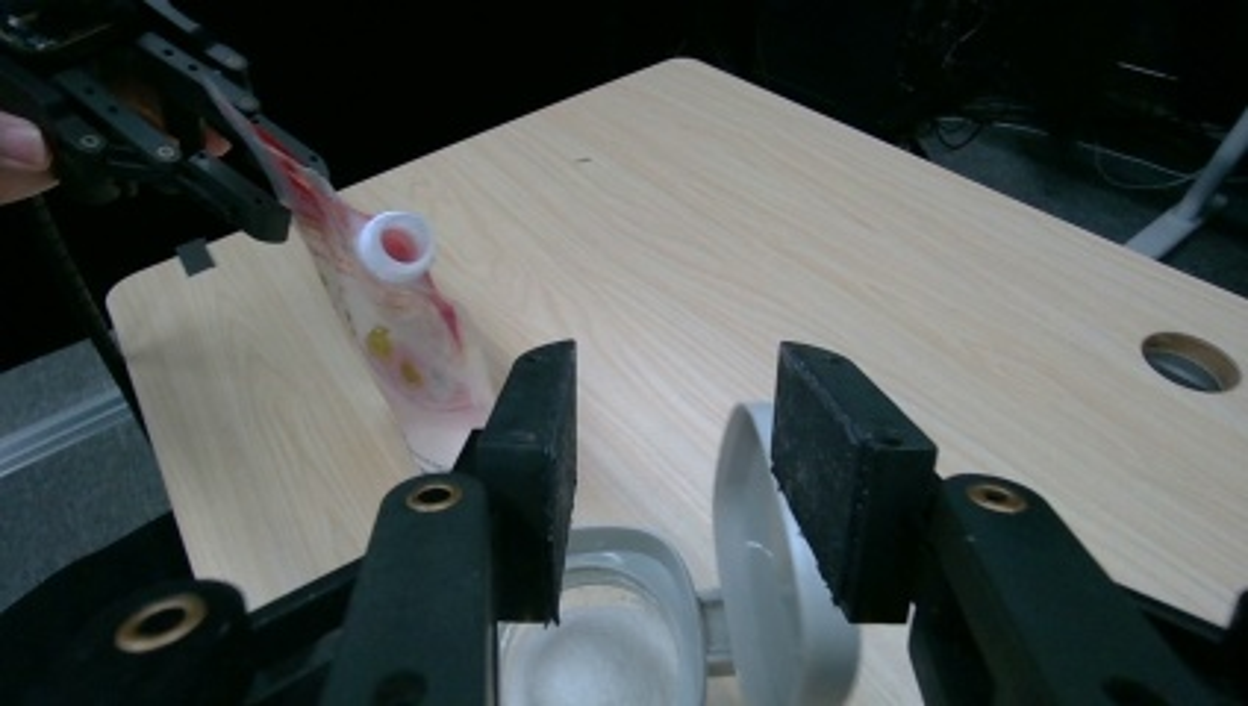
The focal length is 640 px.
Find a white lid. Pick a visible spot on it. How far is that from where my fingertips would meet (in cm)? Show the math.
Where the fingertips would meet: pixel (673, 389), depth: about 11.2 cm
White lid: pixel (395, 245), depth: about 21.5 cm
Ahead = object depth - fingertip depth = 21.5 - 11.2 = 10.3 cm
Right of the fingertips: about -8.5 cm
Down from the fingertips: about -4.2 cm
Straight-line distance = sqrt(ahead^2 + right^2 + down^2) = sqrt(10.3^2 + (-8.5)^2 + (-4.2)^2) = 14.0 cm
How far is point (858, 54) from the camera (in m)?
1.47
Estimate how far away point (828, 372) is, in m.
0.09
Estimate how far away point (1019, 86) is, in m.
1.68
